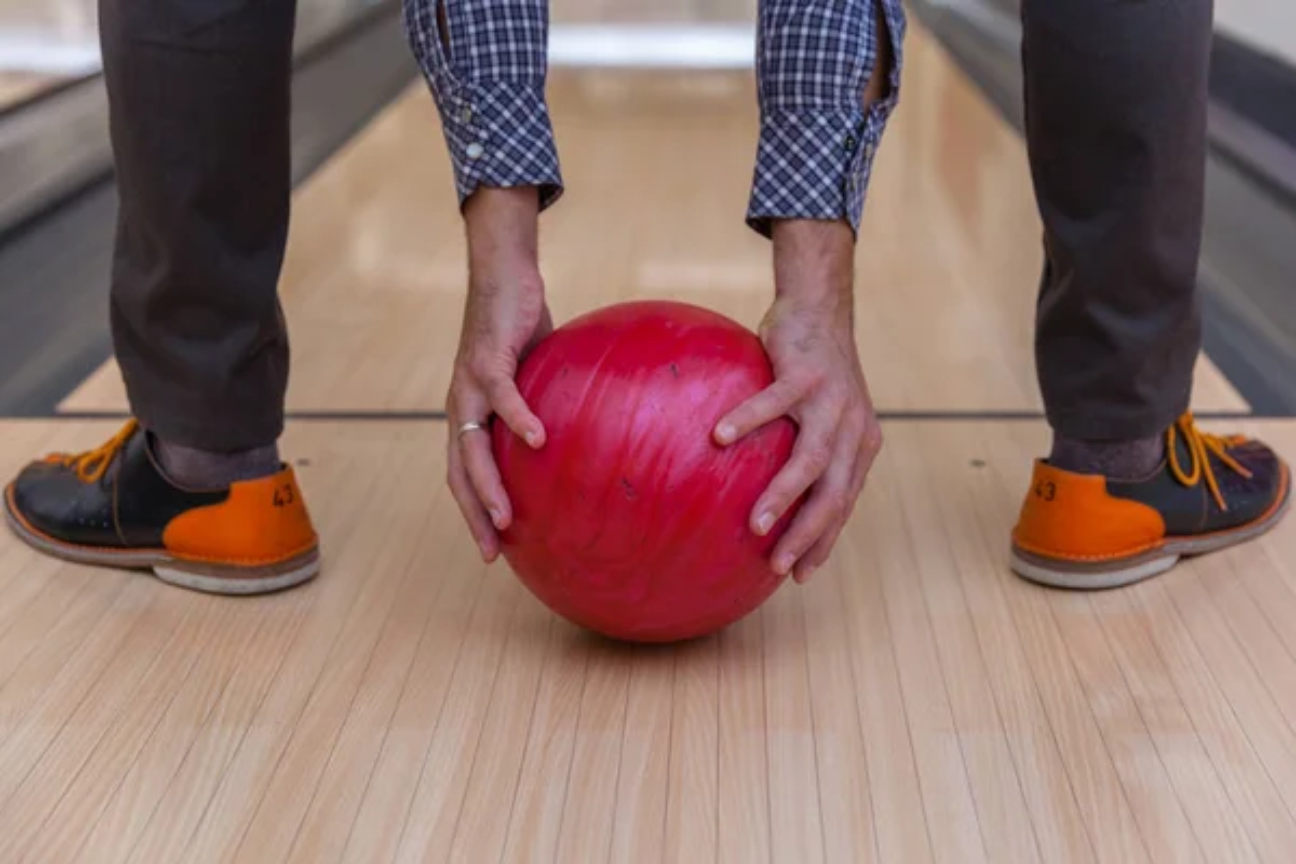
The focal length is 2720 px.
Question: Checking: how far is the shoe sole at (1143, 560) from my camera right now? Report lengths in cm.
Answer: 195.7 cm, roughly.

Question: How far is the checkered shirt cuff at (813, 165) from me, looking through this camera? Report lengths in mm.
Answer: Roughly 1763 mm from the viewpoint.

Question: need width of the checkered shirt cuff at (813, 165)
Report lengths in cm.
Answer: Looks like 11.0 cm.

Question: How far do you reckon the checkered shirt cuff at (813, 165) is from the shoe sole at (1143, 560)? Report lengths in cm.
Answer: approx 41.3 cm

